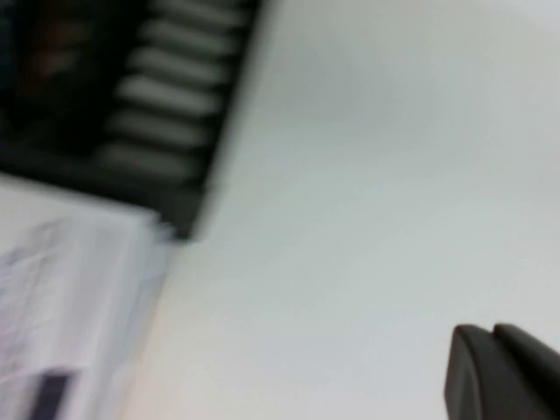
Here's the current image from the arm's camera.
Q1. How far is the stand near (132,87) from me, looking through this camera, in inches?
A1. roughly 14.3 inches

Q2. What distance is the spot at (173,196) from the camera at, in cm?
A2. roughly 26.2 centimetres

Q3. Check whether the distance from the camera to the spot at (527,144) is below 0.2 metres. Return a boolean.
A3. false

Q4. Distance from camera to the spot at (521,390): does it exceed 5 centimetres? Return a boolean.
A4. true

